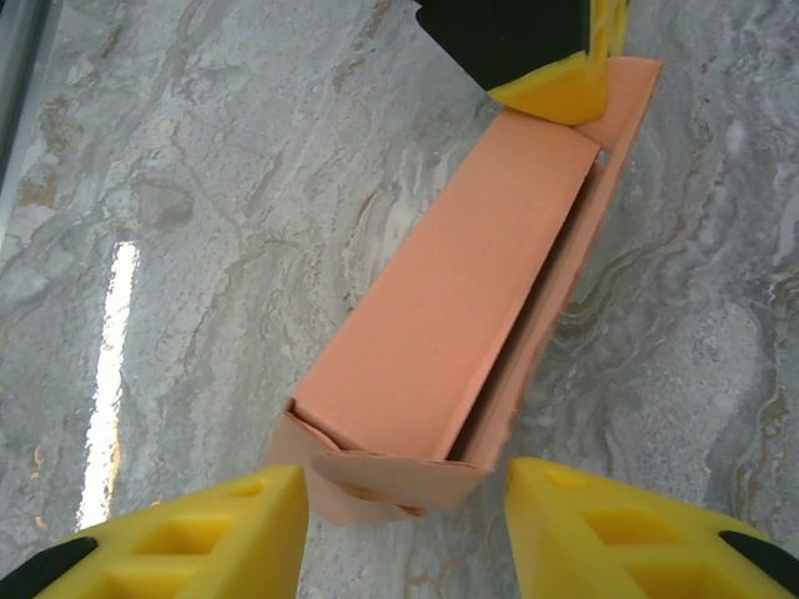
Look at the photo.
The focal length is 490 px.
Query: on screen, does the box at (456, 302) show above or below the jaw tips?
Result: above
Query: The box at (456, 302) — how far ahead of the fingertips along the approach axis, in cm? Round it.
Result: 6
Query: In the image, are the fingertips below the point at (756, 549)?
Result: no
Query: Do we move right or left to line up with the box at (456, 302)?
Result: right
